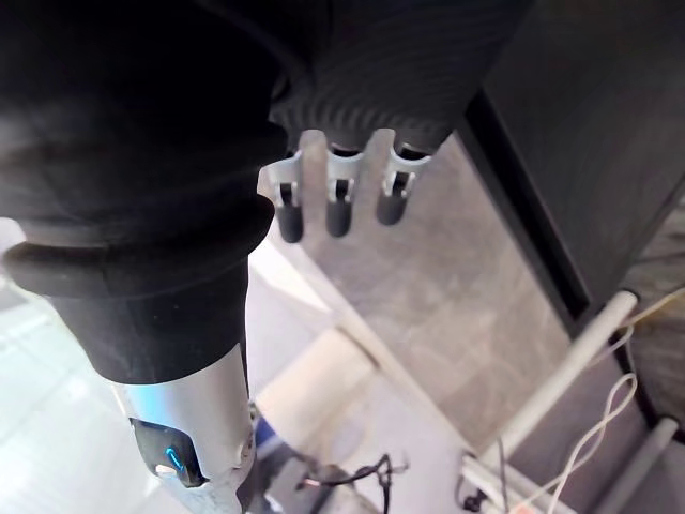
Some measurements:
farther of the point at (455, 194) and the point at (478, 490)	the point at (478, 490)
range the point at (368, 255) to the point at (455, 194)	9.5 centimetres
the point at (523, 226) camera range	30.7 centimetres
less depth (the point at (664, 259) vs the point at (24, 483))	the point at (24, 483)
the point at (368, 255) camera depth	25.8 centimetres
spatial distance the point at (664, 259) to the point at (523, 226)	81.7 centimetres
